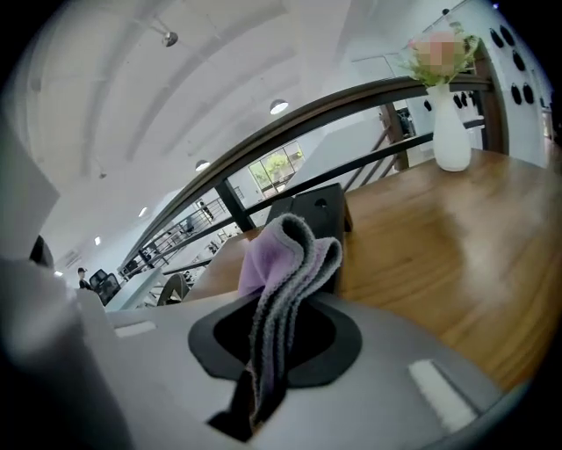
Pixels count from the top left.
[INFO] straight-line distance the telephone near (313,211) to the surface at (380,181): 37 cm
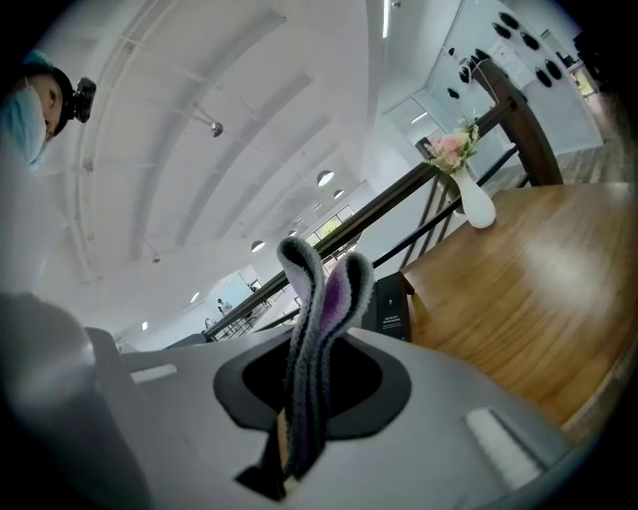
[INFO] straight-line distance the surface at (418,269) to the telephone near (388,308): 26 cm
